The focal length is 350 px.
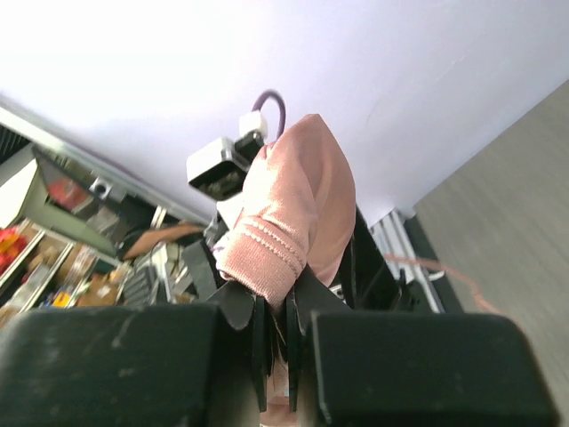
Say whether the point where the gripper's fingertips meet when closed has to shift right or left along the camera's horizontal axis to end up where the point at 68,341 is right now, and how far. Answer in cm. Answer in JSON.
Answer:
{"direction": "left", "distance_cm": 1.8}

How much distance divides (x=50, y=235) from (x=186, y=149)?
12.023ft

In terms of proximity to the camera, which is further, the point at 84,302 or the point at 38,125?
the point at 84,302

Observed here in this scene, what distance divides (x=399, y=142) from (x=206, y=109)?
0.393 meters

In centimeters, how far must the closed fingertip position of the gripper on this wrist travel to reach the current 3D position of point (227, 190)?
13.9

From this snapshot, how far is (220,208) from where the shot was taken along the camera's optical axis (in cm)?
28.7

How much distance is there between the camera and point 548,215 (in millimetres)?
524

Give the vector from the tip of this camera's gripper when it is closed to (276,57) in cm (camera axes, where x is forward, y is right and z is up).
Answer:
(46.6, -1.5, 29.4)

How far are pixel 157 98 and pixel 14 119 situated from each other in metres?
0.277

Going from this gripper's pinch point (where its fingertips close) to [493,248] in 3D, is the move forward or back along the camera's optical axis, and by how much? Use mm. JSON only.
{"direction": "forward", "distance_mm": 420}

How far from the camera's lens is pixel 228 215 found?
0.284 meters

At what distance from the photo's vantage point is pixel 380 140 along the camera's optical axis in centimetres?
71.2

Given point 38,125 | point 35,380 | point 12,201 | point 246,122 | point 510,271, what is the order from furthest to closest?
point 12,201 → point 38,125 → point 510,271 → point 246,122 → point 35,380

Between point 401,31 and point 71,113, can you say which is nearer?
point 401,31

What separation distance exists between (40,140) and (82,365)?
0.815 metres

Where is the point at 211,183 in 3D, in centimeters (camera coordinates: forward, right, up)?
(26.6, -5.7, 2.2)

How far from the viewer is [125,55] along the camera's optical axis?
609 mm

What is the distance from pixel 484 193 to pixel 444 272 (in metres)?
0.166

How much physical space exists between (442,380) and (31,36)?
0.783 metres

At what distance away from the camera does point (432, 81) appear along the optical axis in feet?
2.093

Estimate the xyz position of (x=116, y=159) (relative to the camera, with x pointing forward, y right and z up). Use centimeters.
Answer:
(74.2, -36.4, 11.5)

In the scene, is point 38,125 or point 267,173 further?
point 38,125

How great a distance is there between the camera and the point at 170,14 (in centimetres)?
57.0

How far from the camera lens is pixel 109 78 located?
2.085 feet

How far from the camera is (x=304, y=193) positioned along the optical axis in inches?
4.27

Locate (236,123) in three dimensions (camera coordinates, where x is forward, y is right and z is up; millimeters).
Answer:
(688, -98, 178)

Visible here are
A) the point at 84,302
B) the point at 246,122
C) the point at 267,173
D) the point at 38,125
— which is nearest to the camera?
the point at 267,173
